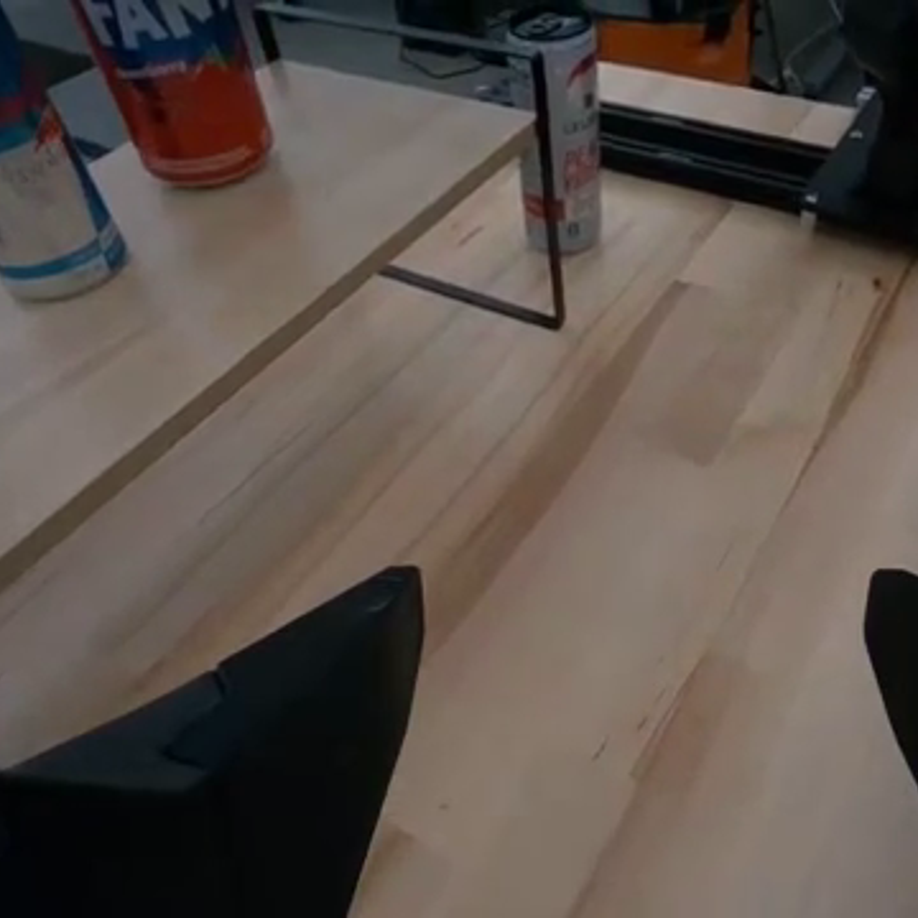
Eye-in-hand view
Sideways and up-down adjustment to point the claw at the red can? left 0.185 m, then up 0.104 m
how far in front of the tool tip is the red can, along the approach 0.293 m
